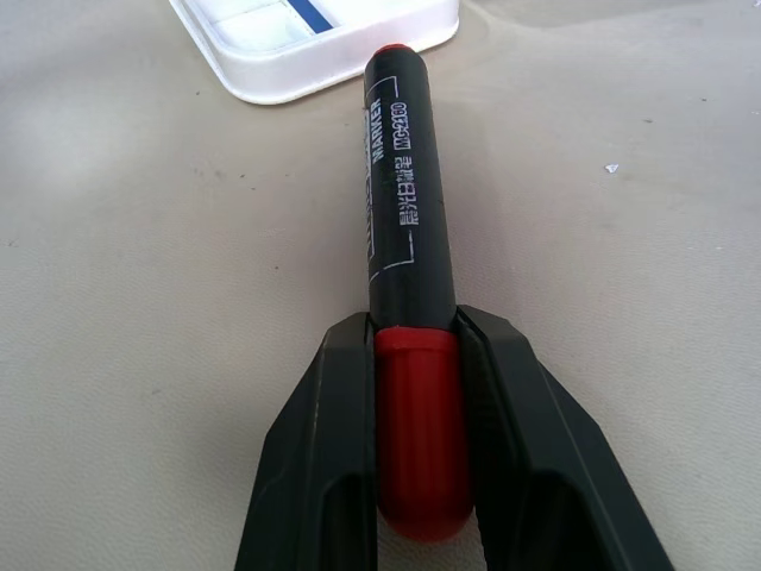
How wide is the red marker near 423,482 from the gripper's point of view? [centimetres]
1.6 cm

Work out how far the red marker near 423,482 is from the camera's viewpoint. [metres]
0.070 m

